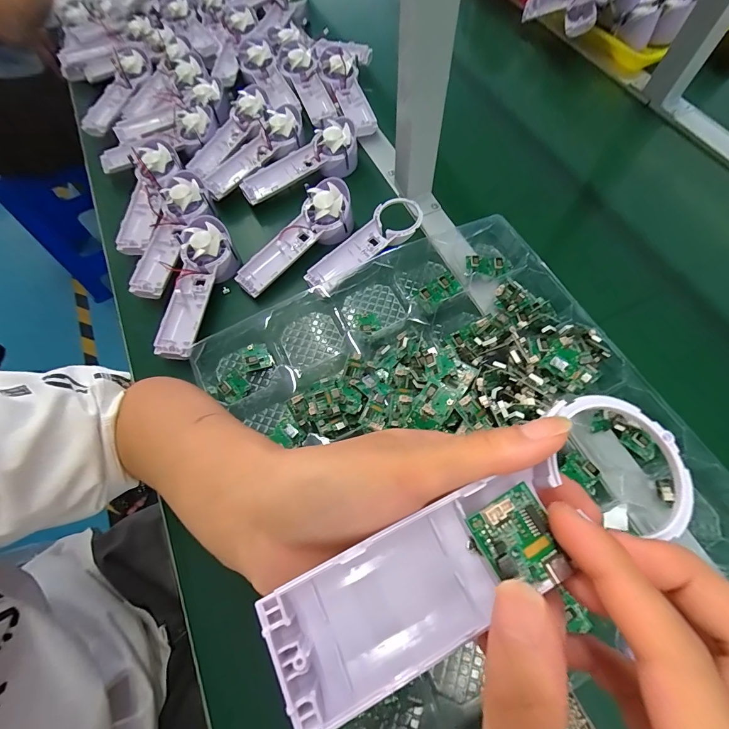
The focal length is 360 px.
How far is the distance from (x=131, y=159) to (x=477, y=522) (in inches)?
24.23

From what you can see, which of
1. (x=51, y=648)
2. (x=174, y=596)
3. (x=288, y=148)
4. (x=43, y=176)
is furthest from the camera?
(x=43, y=176)

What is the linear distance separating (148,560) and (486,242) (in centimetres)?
55.8

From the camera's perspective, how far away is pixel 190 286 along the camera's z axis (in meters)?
0.431

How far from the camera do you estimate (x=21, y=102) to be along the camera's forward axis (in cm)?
76.6

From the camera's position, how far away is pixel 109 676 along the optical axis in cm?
32.8

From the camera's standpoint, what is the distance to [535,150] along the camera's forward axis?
71.1 cm

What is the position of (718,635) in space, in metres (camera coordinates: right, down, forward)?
(0.106, 0.081, 0.108)

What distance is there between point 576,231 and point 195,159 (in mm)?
765

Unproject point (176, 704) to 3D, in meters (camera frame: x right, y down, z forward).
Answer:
(-0.185, 0.336, 0.355)

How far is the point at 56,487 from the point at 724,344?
47.86 inches

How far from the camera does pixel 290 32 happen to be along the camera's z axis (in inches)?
23.56

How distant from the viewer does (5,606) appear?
228 millimetres

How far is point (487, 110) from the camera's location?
2.129 ft

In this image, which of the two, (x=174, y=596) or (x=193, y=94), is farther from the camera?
(x=193, y=94)

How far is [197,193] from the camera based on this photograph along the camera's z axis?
1.499 ft

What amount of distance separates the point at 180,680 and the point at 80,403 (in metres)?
0.310

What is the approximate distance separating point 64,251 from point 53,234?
0.058 m

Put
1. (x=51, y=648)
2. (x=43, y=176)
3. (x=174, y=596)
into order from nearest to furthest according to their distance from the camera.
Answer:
(x=51, y=648), (x=174, y=596), (x=43, y=176)

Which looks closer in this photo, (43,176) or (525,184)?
(525,184)

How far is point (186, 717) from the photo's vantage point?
1.152 ft

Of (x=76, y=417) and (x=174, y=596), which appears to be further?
(x=174, y=596)

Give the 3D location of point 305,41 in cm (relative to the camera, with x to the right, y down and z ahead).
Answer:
(-9.7, -53.2, 59.2)
